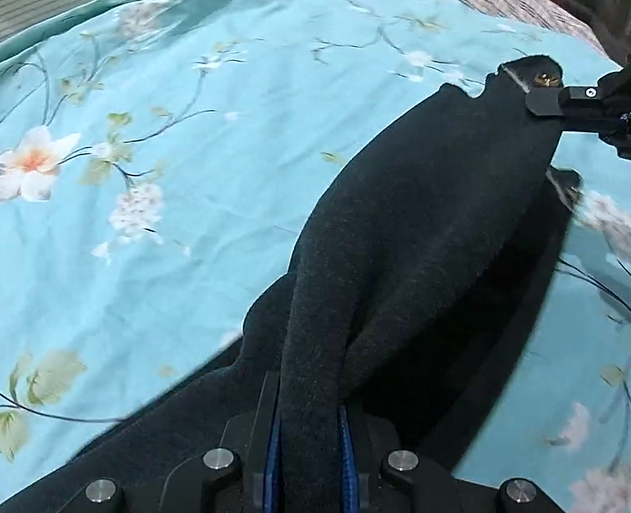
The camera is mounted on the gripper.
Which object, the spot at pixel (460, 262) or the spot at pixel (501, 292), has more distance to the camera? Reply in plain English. The spot at pixel (501, 292), by depth.
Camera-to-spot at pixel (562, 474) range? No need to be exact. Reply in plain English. Maybe 14 cm.
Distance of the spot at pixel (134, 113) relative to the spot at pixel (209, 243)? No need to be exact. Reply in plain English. Straight line: 18 cm.
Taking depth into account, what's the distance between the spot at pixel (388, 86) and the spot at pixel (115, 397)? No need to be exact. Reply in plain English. Looks like 33 cm.
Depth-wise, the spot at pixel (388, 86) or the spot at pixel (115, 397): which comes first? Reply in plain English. The nearer one is the spot at pixel (115, 397).
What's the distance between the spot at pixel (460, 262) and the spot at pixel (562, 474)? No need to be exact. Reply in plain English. 13 cm or so.
